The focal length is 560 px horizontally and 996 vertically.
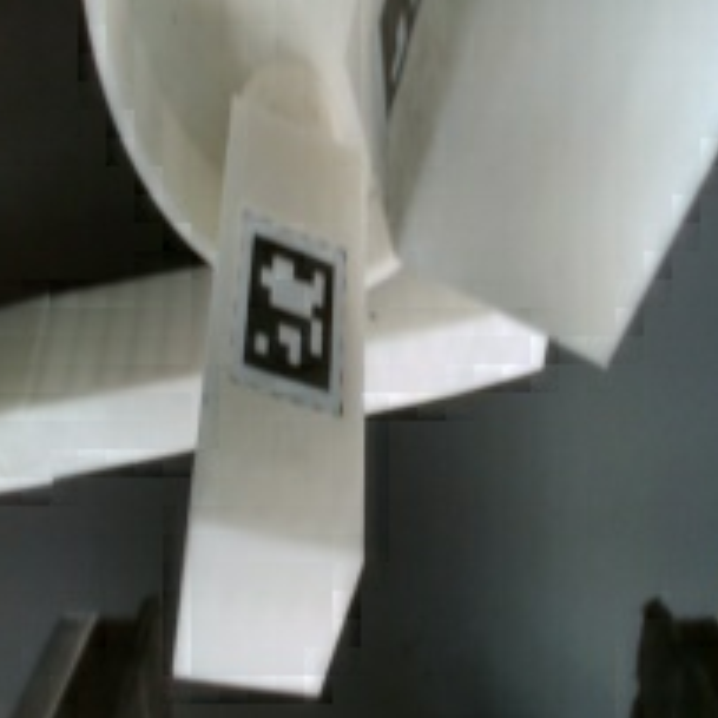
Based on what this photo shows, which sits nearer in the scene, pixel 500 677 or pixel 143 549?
pixel 143 549

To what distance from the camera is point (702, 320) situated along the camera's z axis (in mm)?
233

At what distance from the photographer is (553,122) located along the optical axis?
66 millimetres

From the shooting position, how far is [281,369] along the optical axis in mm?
121

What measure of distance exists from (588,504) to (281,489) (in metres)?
0.215

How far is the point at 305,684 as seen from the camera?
137mm

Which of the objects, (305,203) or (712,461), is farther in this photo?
(712,461)

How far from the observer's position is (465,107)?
0.064m

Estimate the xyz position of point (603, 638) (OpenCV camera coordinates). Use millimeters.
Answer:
(151, 97, 346)

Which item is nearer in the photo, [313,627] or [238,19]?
[313,627]

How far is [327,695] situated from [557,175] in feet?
1.015

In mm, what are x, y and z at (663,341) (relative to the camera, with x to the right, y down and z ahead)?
(129, -4, 236)

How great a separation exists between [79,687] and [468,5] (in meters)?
0.066

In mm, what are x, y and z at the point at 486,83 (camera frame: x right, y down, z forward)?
(14, -18, 63)

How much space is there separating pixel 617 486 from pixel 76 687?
0.264 meters

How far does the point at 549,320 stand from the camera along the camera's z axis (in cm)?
7.9

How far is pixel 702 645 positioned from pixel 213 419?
8.6 cm

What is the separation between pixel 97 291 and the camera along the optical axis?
197 millimetres

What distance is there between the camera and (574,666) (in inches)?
14.15

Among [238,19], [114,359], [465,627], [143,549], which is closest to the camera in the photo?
[238,19]

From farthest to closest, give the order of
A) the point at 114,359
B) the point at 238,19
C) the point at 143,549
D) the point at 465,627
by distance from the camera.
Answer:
the point at 465,627
the point at 143,549
the point at 114,359
the point at 238,19

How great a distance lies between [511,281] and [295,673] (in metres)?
0.085

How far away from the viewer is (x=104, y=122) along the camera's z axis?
17.4 cm
